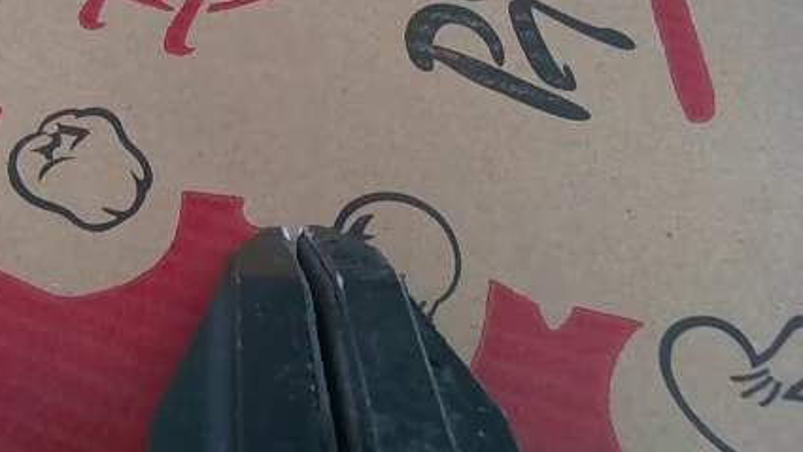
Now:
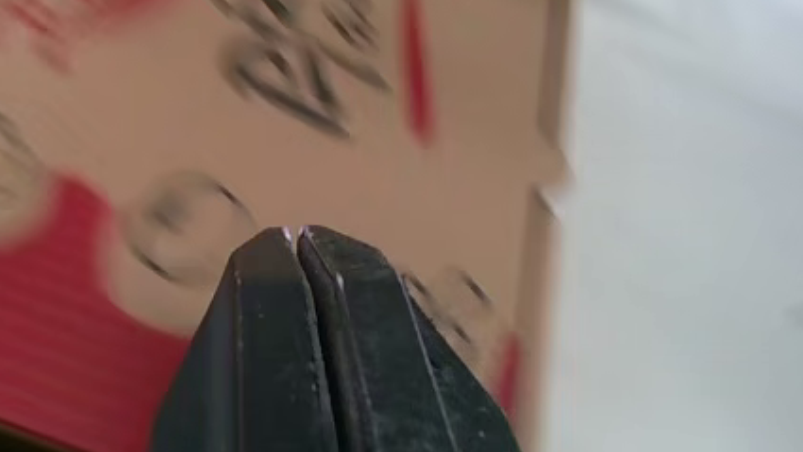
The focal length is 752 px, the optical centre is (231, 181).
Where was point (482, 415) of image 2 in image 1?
on the gripper
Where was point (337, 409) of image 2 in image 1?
on the gripper
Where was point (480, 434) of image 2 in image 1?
on the gripper
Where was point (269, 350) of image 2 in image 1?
on the gripper
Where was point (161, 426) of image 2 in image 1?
on the gripper
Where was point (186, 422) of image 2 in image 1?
on the gripper
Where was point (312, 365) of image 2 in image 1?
on the gripper
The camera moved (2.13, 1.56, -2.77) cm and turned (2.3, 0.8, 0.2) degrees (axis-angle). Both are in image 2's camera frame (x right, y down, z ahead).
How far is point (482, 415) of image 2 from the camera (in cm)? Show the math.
Match in image 1: it moves with the camera, so can't triangulate
Depth by eye ≈ 6.3 cm
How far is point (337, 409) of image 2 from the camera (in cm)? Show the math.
Match in image 1: it moves with the camera, so can't triangulate
Depth by eye ≈ 6.2 cm
